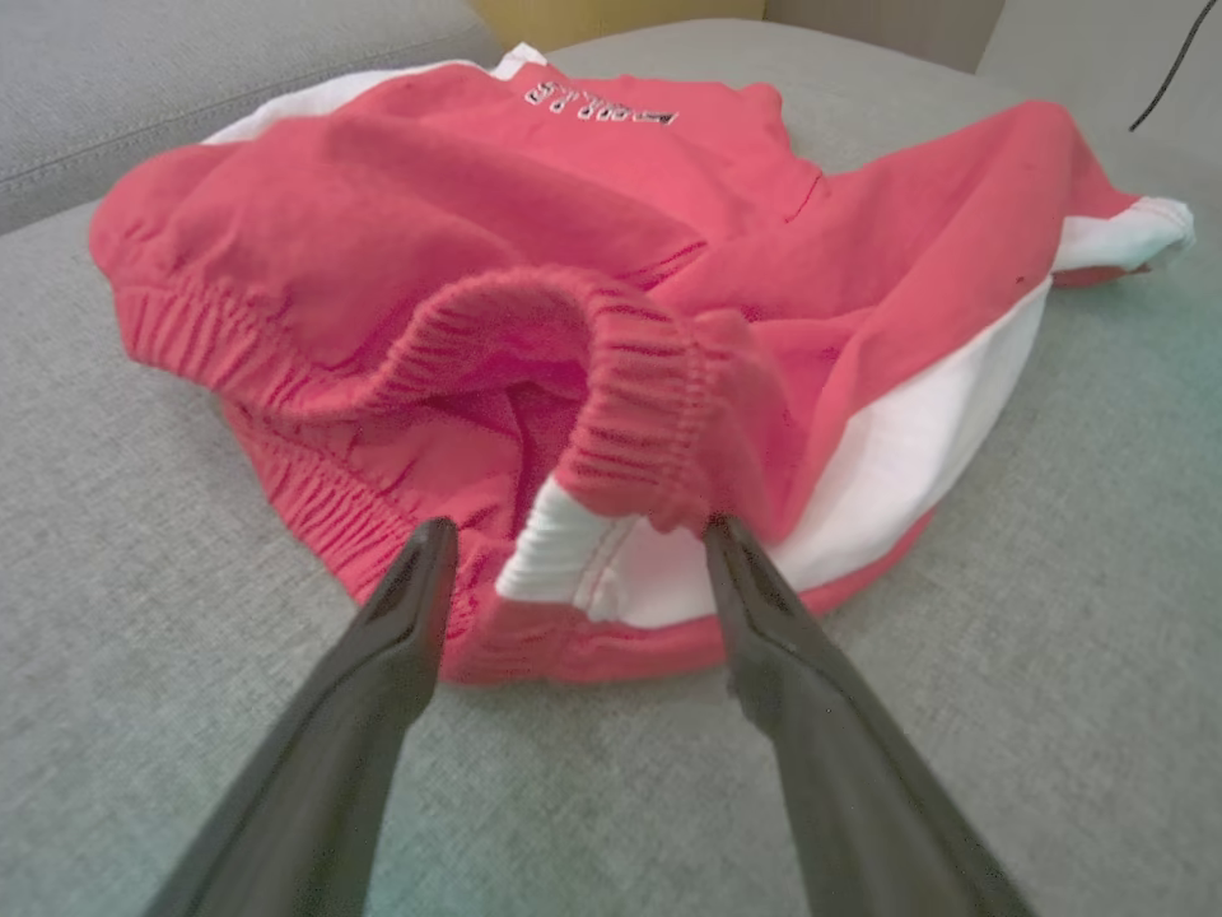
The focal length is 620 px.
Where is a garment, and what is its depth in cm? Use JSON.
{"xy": [546, 320], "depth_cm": 10.2}
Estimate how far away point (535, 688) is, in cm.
11.4
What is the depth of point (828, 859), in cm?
6.4
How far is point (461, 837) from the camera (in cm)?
9.9
